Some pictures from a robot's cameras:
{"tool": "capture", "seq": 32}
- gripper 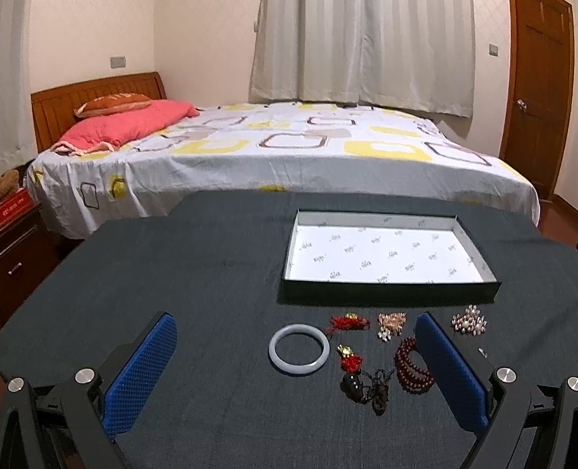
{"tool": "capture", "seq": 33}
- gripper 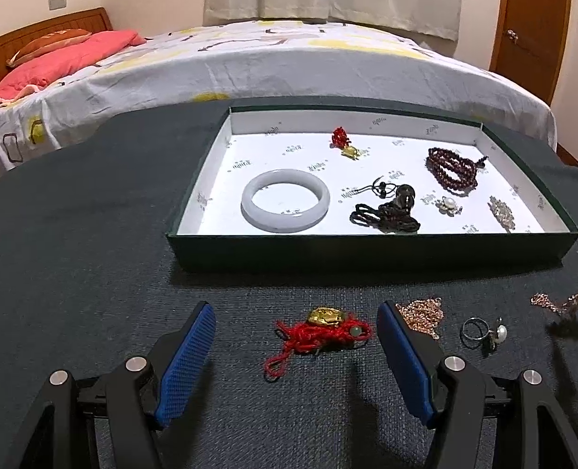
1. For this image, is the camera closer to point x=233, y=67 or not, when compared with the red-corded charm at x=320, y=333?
no
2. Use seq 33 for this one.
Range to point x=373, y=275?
175 millimetres
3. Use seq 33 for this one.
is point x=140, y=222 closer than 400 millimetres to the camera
yes
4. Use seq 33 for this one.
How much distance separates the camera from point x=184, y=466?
95 millimetres
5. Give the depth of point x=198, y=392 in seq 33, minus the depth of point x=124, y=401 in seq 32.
59 millimetres
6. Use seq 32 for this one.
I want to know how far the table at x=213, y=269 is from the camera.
443 millimetres
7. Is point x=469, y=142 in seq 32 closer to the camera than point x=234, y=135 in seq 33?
no
